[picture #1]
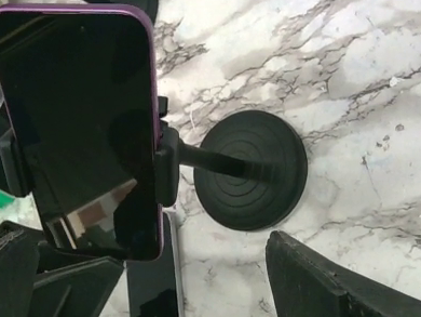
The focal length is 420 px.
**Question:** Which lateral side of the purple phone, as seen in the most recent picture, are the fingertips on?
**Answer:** right

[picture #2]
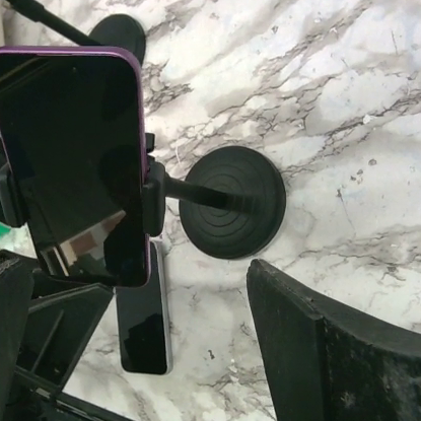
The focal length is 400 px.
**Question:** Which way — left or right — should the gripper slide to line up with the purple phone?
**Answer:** left

